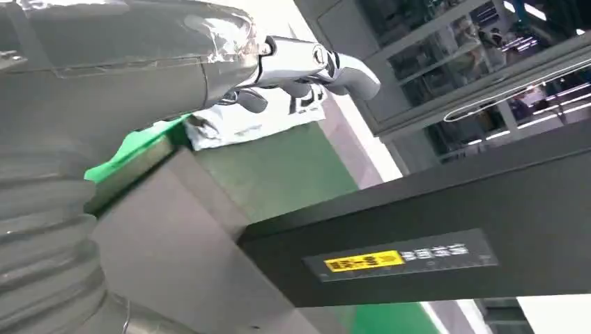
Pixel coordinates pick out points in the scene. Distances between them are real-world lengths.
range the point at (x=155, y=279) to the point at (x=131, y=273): 3 cm
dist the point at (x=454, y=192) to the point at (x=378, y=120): 264 cm
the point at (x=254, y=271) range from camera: 44 cm
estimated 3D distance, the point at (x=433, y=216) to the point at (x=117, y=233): 32 cm
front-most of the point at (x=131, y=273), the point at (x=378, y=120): the point at (x=131, y=273)
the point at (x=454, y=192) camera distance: 25 cm
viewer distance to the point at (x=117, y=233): 32 cm
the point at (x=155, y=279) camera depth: 33 cm
